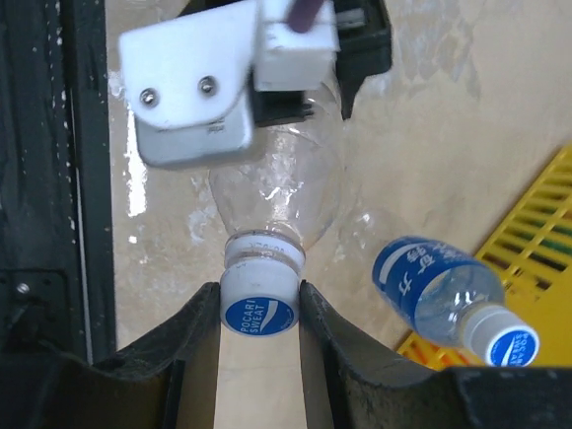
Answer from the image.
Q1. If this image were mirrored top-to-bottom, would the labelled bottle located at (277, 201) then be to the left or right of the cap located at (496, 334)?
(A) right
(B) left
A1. B

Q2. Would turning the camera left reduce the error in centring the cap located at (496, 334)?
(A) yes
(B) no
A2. B

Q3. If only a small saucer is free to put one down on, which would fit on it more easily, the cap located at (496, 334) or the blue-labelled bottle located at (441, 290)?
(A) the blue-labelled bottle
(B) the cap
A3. B

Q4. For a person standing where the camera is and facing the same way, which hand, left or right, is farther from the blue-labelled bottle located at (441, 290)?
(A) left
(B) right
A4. A

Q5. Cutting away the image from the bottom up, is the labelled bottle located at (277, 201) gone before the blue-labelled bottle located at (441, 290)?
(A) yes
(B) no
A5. B

